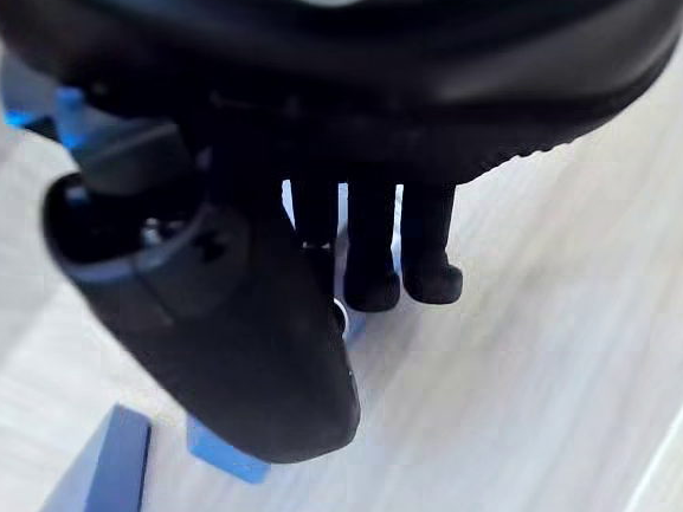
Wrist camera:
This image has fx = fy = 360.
Pixel <395, 280> or pixel <252, 62>, which one's closer? Of pixel <252, 62> and pixel <395, 280>, the one in front from the camera's view is pixel <252, 62>.
Find the depth of pixel <295, 401>. From the lens, pixel <295, 401> is about 2.8 inches away.
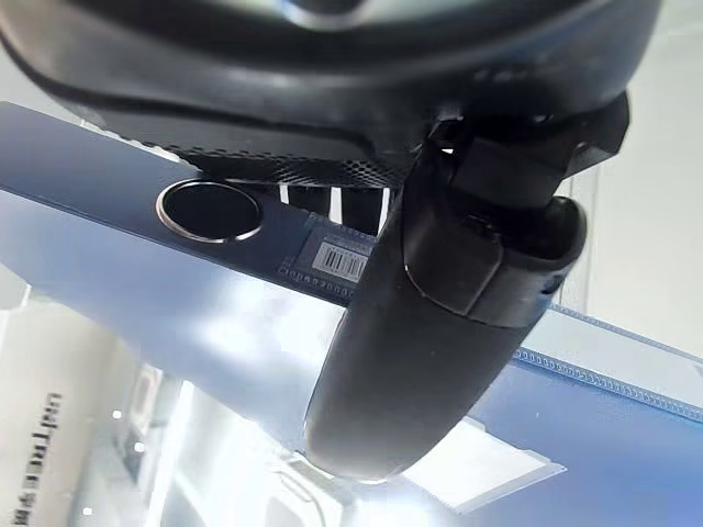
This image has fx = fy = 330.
Pixel <647, 472> or pixel <58, 215>, which one's closer? Of pixel <58, 215> and pixel <647, 472>, the one in front from the camera's view is pixel <58, 215>.
Find the depth of the barcode label at <343, 259>. From the lens, the barcode label at <343, 259> is about 4.0 inches away.
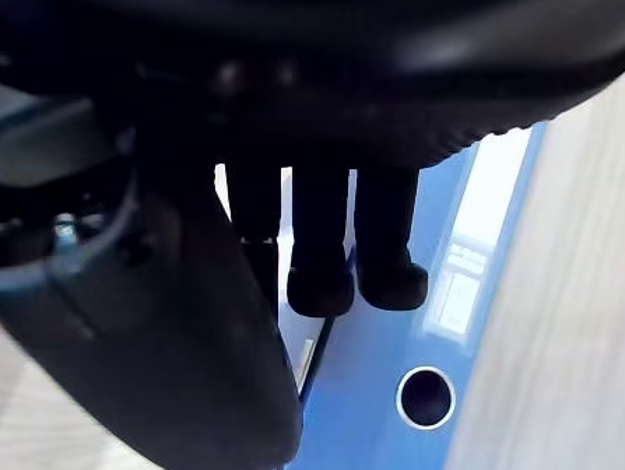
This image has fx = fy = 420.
Pixel <547, 308> or pixel <392, 308>, which one's closer? Of pixel <392, 308> and pixel <547, 308>, the one in front from the camera's view is pixel <392, 308>.
Find the depth of pixel <582, 435>. From the lens, pixel <582, 435> is about 4.8 inches away.
